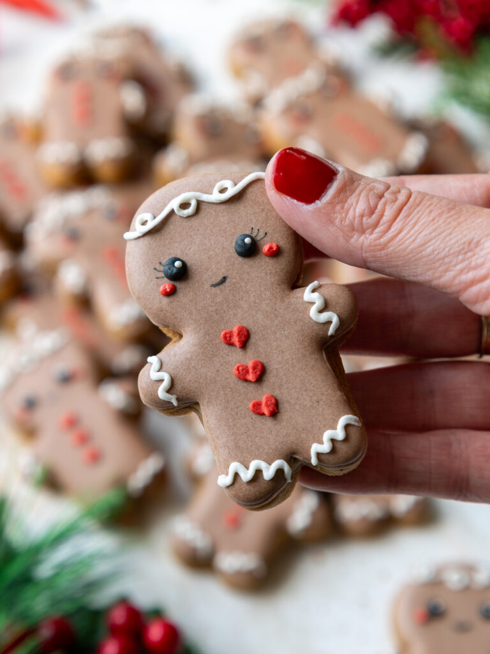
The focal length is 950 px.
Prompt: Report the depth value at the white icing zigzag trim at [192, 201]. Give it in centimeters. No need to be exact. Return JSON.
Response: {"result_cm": 23}

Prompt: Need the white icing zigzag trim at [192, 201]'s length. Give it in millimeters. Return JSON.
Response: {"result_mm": 37}

